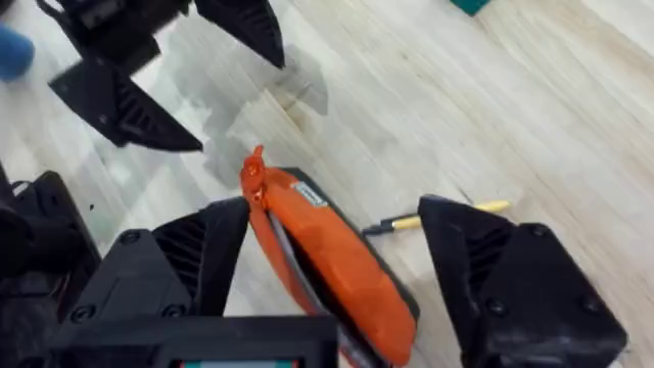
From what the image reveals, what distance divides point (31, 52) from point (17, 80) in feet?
0.150

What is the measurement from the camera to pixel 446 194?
0.382m

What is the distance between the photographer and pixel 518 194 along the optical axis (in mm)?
367

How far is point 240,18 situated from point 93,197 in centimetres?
32.4

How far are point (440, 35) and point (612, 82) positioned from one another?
0.177 m

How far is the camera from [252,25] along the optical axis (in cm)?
31.3

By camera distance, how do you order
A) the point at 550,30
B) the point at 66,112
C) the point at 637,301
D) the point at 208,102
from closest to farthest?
the point at 637,301 < the point at 550,30 < the point at 208,102 < the point at 66,112

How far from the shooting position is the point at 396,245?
382mm

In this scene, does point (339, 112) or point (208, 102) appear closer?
point (339, 112)

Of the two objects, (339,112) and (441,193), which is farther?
(339,112)

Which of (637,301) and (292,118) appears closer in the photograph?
(637,301)

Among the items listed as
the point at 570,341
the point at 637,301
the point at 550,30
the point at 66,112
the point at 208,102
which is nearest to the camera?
the point at 570,341

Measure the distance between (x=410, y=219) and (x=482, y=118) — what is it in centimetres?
13.2

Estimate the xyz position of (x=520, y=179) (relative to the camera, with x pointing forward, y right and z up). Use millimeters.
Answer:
(369, 187, -1)

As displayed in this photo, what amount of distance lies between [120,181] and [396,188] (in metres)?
0.347

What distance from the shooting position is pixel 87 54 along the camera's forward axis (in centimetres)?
27.4

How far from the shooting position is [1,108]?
547mm

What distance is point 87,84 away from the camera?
0.908 feet

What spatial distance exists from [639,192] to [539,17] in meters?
0.204

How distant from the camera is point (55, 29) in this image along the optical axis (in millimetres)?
560

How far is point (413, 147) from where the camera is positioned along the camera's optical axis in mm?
400

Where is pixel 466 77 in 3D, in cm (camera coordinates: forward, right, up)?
(40.4, 14.6, 11.0)

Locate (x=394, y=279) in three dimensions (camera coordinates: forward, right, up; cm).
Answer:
(37.5, 6.4, -10.1)
